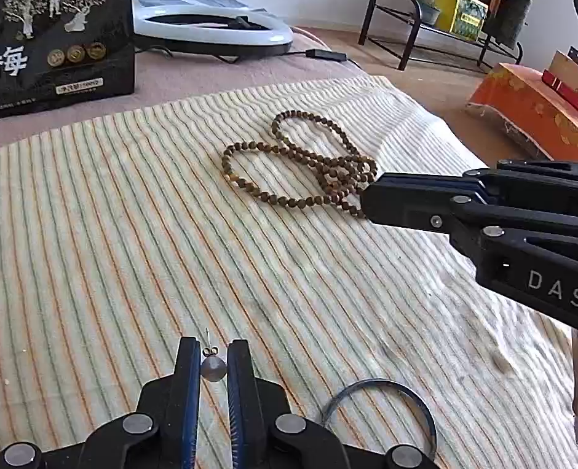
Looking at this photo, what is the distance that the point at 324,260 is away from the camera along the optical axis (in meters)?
0.242

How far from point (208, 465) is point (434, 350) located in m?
0.149

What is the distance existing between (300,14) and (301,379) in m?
2.032

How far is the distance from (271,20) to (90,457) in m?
0.622

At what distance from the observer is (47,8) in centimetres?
24.8

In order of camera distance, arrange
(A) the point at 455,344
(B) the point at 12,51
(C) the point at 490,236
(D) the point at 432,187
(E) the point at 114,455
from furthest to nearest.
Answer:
1. (B) the point at 12,51
2. (A) the point at 455,344
3. (D) the point at 432,187
4. (C) the point at 490,236
5. (E) the point at 114,455

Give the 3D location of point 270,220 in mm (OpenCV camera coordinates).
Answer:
(-12, -10, 251)

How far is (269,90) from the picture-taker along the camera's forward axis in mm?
390

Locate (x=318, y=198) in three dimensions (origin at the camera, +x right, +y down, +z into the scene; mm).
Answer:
(21, -25, 263)

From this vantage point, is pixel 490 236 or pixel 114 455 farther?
pixel 490 236

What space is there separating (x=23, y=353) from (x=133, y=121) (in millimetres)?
220

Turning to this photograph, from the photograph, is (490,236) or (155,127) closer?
(490,236)

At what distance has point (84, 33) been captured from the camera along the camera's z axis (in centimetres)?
27.6

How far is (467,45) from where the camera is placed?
2423mm

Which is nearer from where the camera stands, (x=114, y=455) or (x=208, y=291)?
(x=114, y=455)

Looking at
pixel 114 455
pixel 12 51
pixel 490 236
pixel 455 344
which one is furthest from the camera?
pixel 12 51

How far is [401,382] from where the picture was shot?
0.642 feet

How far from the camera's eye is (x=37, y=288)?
0.171 m

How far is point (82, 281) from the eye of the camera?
183 mm

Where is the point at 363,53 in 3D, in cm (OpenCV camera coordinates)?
(40.3, -89.1, 172.5)

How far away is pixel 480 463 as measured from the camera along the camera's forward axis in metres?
0.170

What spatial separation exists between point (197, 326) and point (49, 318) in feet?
0.257

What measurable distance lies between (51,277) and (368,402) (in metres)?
0.184
